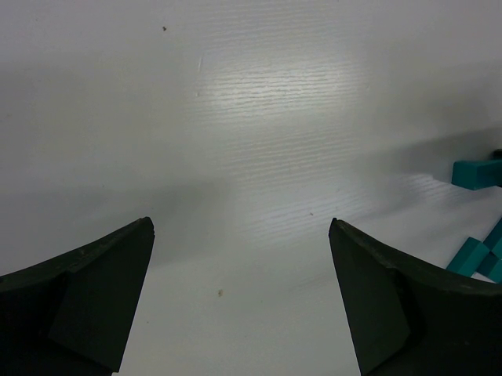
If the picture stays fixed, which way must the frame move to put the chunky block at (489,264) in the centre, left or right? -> right
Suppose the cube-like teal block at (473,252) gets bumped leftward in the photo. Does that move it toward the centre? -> yes
